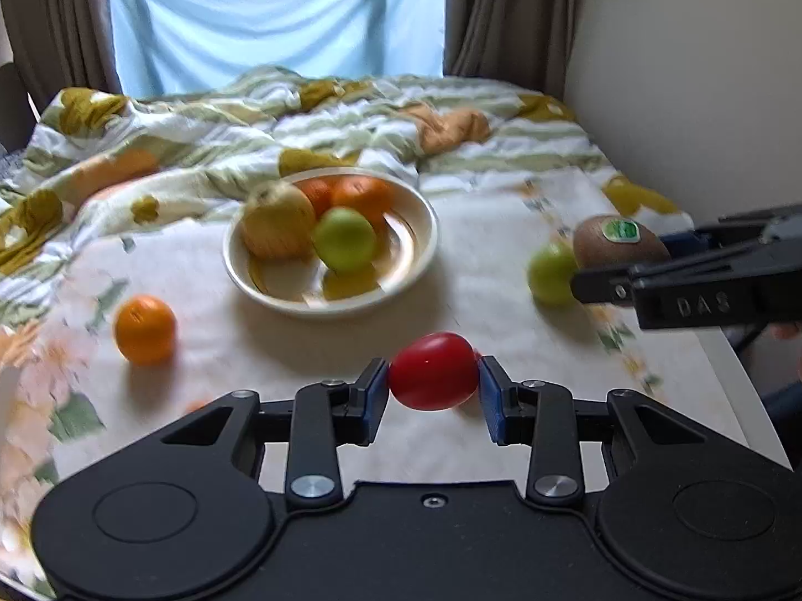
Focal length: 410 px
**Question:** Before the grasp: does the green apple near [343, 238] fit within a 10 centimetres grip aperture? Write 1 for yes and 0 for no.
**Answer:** 1

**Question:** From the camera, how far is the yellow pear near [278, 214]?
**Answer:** 33.4 centimetres

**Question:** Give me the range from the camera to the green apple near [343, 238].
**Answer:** 33.2 centimetres

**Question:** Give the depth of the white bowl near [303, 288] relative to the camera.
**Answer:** 34.3 centimetres

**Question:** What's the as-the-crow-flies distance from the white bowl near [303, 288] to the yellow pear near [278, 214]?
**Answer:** 6.8 centimetres

